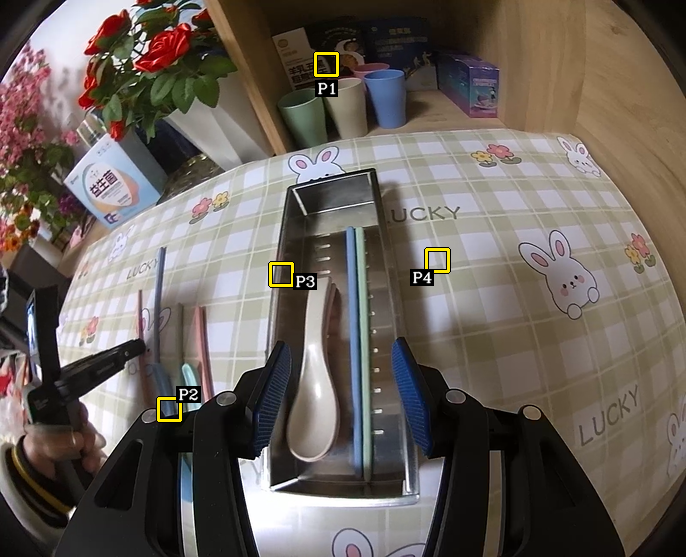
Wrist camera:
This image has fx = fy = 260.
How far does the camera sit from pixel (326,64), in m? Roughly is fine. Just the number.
0.40
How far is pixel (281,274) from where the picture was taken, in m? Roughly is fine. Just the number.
0.21
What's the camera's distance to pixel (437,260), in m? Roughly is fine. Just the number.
0.23
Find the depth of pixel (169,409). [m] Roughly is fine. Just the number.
0.21
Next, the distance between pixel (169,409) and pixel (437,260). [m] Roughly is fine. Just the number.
0.30
